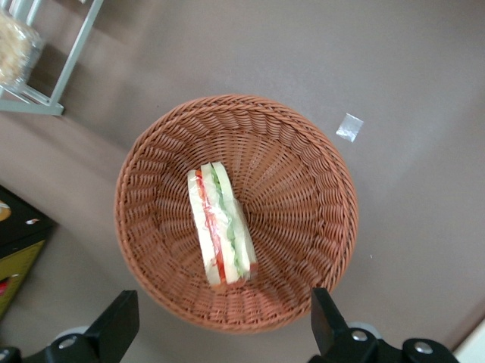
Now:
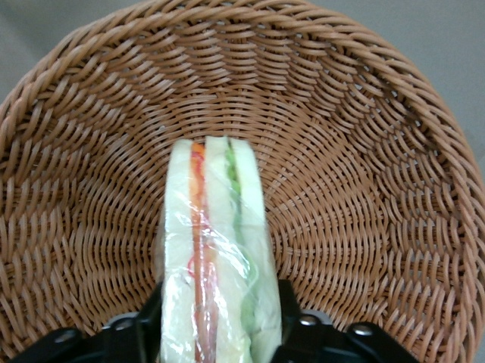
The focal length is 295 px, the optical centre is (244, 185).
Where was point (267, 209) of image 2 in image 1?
[249, 189]
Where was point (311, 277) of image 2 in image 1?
[279, 217]
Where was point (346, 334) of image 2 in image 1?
on the gripper
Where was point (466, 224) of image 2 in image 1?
[334, 173]
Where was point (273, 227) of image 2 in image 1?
[254, 196]
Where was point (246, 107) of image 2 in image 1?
[222, 141]
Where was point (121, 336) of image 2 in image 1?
on the gripper
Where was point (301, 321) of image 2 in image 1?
on the gripper
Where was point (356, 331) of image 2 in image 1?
on the gripper
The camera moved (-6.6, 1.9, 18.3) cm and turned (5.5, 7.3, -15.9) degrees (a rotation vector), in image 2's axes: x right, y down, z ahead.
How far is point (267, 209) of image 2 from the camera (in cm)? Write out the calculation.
Same point in image 1: (249, 189)
Lens distortion: small
With the camera's turn undone = (249, 189) rotated by (-5.5, -7.3, 15.9) degrees = (206, 213)
Disparity in x = 206 − 267 = -61 px
Pixels from centre = 206 − 244 = -38 px
Depth = (focal length × move right − pixels from centre × move ahead) ÷ disparity = (295 × (-6.6) − (-38) × 18.3) ÷ (-61) = (-1947 − (-695.4)) ÷ (-61) = -1251.6 ÷ (-61) = 20.5 cm
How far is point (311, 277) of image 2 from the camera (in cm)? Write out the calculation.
Same point in image 1: (279, 217)
Lens distortion: small
With the camera's turn undone = (279, 217) rotated by (-5.5, -7.3, 15.9) degrees = (228, 249)
Disparity in x = 228 − 311 = -83 px
Pixels from centre = 228 − 244 = -16 px
Depth = (focal length × move right − pixels from centre × move ahead) ÷ disparity = (295 × (-6.6) − (-16) × 18.3) ÷ (-83) = (-1947 − (-292.8)) ÷ (-83) = -1654.2 ÷ (-83) = 19.9 cm
